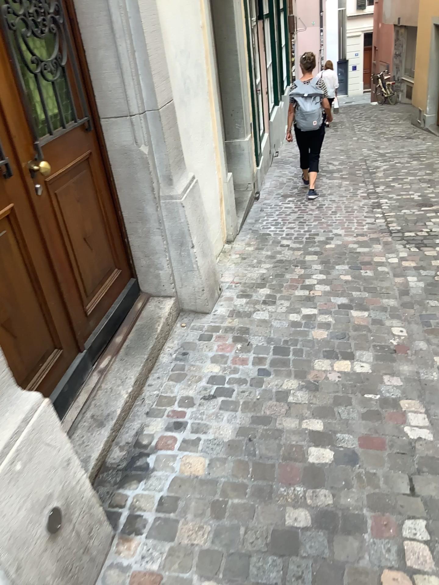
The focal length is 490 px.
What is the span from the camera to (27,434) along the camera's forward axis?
1301mm

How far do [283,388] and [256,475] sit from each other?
0.57 m

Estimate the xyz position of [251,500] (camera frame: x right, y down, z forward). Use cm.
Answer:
(12, 79, 180)

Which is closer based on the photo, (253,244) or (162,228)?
(162,228)

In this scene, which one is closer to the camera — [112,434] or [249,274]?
[112,434]

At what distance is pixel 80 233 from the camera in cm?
241

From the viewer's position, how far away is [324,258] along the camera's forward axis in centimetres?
397

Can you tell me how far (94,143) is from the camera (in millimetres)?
2531

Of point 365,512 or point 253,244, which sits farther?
point 253,244

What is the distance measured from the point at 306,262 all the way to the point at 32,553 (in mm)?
3005

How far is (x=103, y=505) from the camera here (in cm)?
182

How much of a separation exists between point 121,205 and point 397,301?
187 cm

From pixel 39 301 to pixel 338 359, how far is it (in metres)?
1.54

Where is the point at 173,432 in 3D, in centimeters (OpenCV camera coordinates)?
(-20, 65, 217)

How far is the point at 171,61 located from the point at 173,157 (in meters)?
0.72

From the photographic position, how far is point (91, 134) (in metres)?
2.51

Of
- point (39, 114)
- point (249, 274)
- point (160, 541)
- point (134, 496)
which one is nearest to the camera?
point (160, 541)

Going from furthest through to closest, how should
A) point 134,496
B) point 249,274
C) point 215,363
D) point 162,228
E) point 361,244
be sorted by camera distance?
point 361,244
point 249,274
point 162,228
point 215,363
point 134,496

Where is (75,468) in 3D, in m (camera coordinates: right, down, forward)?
(-0.45, 0.57, 1.51)

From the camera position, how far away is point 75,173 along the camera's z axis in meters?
2.35

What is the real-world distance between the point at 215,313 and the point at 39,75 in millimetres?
1677

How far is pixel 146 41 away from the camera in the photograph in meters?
2.47

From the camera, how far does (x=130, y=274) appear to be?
9.96ft
